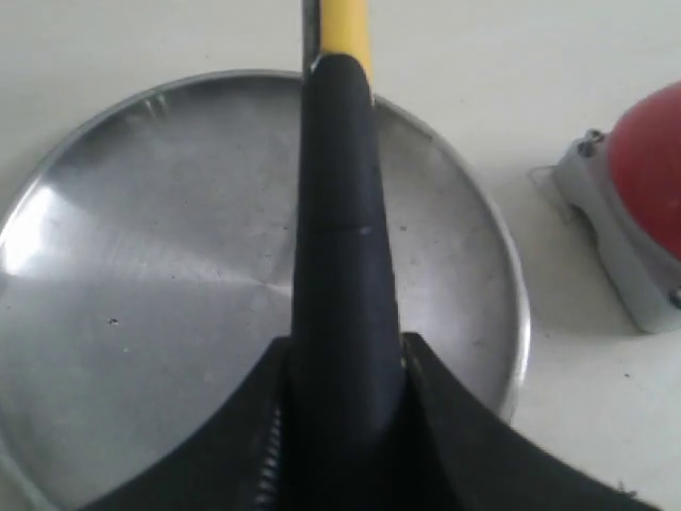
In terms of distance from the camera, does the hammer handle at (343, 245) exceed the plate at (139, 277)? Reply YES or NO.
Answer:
NO
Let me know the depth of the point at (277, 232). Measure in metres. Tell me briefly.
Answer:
Seen from the camera, the point at (277, 232) lies at a depth of 0.217 metres.
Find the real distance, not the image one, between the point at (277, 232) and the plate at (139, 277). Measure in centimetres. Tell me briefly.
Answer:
The point at (277, 232) and the plate at (139, 277) are 5.6 centimetres apart.
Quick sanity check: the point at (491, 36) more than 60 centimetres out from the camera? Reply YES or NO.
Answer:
NO
